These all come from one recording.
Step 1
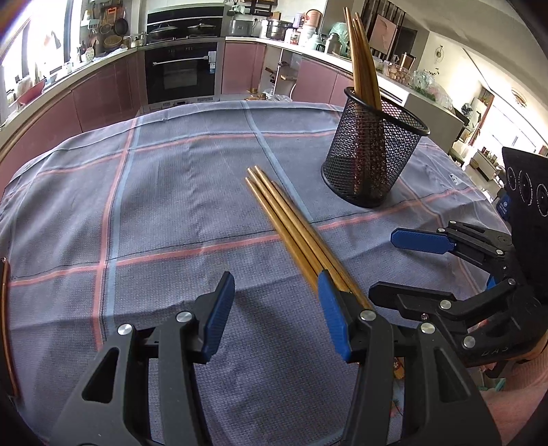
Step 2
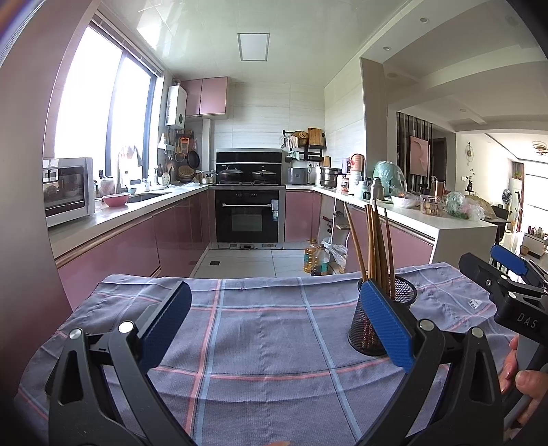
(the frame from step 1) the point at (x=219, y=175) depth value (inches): 7.5
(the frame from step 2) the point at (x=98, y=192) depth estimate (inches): 42.1
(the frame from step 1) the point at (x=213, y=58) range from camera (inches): 63.1
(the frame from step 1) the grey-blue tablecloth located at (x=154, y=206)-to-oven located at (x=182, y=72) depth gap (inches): 57.4
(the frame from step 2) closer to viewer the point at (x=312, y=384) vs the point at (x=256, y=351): point at (x=312, y=384)
